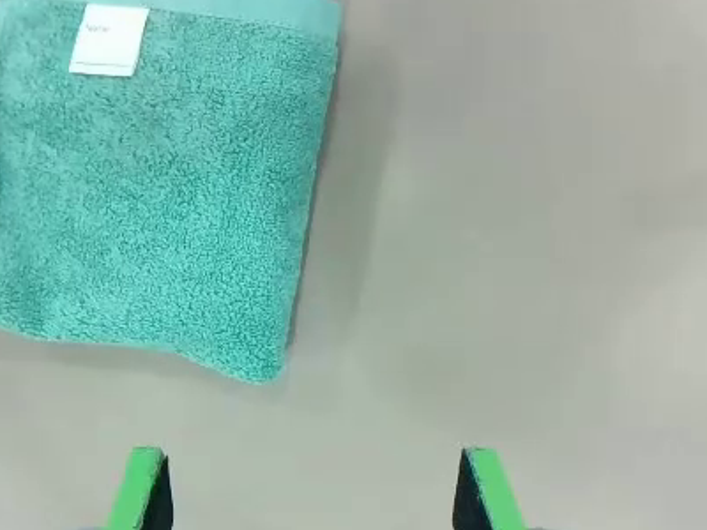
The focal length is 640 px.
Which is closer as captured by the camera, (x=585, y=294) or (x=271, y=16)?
(x=271, y=16)

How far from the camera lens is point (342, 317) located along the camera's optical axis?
1.011 ft

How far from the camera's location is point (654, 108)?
0.301m

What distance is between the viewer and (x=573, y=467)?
0.334 m

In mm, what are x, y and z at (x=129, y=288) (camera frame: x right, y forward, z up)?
(-99, 272, -10)

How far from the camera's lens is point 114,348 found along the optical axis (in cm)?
30.3

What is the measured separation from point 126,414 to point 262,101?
0.565 ft

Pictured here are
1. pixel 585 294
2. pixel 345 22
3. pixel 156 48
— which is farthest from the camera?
pixel 585 294

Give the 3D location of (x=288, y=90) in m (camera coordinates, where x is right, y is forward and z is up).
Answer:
(-0.026, 0.260, 0.073)

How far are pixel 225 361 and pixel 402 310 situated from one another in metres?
0.088

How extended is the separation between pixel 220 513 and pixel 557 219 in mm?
233

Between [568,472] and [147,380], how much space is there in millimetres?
234

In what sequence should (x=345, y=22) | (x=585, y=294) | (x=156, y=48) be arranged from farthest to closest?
(x=585, y=294) → (x=345, y=22) → (x=156, y=48)

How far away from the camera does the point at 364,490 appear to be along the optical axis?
0.326 meters

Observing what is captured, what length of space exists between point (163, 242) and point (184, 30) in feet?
0.301

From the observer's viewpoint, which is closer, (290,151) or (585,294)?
(290,151)

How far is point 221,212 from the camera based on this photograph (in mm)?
268

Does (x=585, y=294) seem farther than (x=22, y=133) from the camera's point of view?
Yes

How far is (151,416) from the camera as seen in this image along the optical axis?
31.0cm

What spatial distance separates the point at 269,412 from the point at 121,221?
0.121 m

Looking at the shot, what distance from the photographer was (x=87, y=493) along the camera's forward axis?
31.6cm

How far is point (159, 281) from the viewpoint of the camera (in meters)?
0.272

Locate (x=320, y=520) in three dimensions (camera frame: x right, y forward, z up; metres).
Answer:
(-0.016, 0.328, -0.138)
